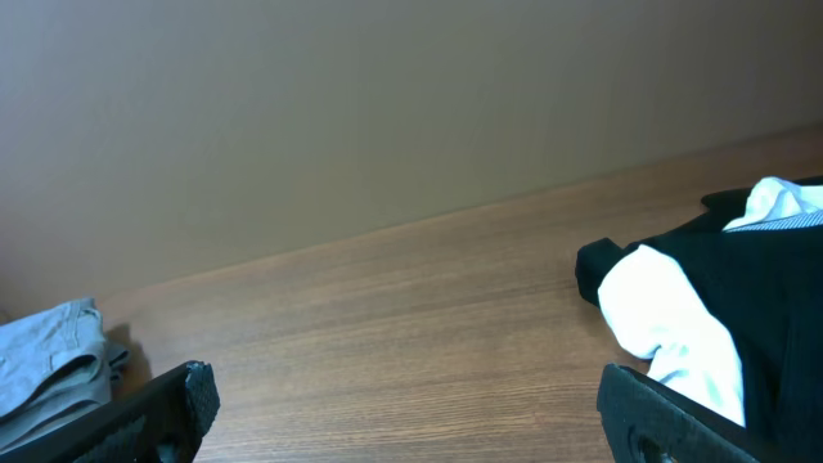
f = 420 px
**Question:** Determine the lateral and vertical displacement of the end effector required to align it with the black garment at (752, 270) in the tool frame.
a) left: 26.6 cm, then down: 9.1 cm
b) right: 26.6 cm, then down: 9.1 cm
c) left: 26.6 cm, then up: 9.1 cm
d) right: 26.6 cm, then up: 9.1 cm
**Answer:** b) right: 26.6 cm, then down: 9.1 cm

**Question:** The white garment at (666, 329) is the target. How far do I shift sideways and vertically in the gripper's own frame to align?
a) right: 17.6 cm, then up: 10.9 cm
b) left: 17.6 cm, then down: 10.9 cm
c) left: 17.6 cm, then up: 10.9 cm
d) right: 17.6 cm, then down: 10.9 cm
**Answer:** d) right: 17.6 cm, then down: 10.9 cm

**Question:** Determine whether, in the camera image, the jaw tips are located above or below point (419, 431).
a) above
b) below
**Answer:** a) above

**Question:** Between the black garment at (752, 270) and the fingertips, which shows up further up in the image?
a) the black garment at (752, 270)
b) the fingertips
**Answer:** a) the black garment at (752, 270)

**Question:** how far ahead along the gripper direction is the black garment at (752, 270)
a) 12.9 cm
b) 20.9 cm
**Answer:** b) 20.9 cm

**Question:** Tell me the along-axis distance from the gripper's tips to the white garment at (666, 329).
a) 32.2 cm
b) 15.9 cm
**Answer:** b) 15.9 cm

